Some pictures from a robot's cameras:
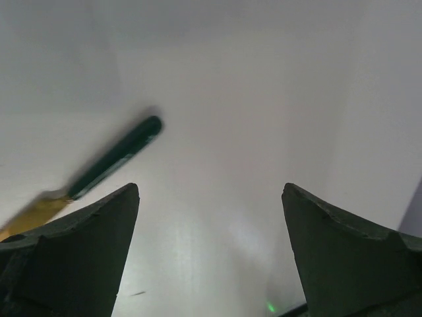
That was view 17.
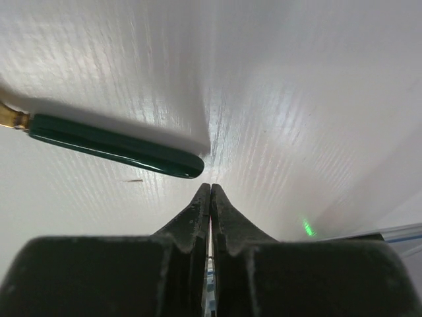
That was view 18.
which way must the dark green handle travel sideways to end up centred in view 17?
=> right
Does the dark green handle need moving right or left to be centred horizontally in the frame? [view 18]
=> right
